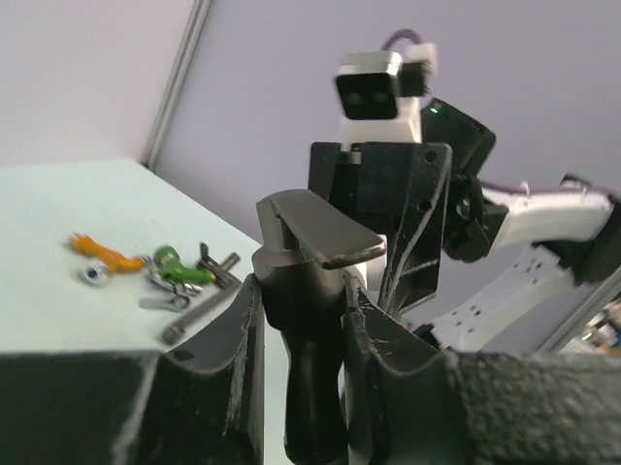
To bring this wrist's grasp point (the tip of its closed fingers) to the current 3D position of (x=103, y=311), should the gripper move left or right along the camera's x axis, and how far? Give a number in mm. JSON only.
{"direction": "left", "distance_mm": 276}

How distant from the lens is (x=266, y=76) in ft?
2.774

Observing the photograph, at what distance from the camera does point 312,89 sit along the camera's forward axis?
81.8 cm

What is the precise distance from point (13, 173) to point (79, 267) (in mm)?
263

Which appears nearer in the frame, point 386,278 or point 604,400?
point 604,400

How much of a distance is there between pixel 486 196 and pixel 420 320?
1.786 ft

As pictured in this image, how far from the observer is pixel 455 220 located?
347 millimetres

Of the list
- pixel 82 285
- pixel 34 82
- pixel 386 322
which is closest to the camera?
pixel 386 322

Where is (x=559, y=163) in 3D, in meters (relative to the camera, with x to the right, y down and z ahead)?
(0.460, -0.135, 0.703)

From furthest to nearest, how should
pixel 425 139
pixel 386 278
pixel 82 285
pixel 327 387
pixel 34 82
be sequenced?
pixel 34 82
pixel 82 285
pixel 425 139
pixel 386 278
pixel 327 387

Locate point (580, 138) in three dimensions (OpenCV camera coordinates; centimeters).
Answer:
(48.5, -17.7, 68.3)

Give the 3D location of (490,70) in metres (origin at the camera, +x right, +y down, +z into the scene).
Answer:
(0.330, -0.309, 0.703)

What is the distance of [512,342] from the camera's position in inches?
32.19

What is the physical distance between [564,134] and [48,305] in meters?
0.864

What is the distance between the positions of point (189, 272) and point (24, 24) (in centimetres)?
44.4

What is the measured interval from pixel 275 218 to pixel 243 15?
0.865 metres

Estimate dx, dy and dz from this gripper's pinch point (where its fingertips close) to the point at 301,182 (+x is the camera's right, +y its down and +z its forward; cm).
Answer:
(-2.7, -14.0, 72.8)

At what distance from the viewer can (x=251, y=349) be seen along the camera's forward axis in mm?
82

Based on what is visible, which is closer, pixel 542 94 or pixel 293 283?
pixel 293 283

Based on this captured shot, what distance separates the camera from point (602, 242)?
0.457 metres

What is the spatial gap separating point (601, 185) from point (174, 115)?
3.076 ft

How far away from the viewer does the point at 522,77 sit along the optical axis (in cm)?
68.9

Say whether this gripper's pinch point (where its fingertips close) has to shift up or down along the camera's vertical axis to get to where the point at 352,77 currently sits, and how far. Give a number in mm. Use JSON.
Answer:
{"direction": "up", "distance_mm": 122}

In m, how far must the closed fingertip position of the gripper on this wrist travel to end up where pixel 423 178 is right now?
0.123

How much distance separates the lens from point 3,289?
451mm

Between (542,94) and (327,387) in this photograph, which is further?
(542,94)

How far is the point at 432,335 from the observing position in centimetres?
53.8
